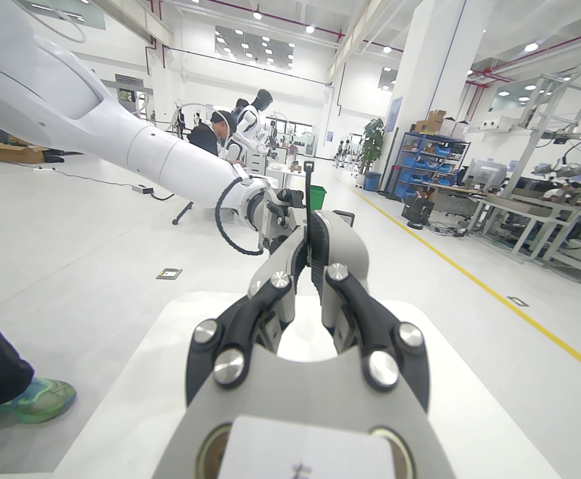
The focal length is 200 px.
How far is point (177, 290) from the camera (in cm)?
133.1
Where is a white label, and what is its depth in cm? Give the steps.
Location: (308, 449)
Opposite edges: (226, 447), (391, 447)
Span in pixels = 391 − 226 = 165 px
Physical span ≈ 3.4 cm
Depth = focal length × physical span / span in pixels = 200 × 3.4 / 165 = 4.1 cm
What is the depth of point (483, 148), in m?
4.839
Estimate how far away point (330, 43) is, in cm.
593.3
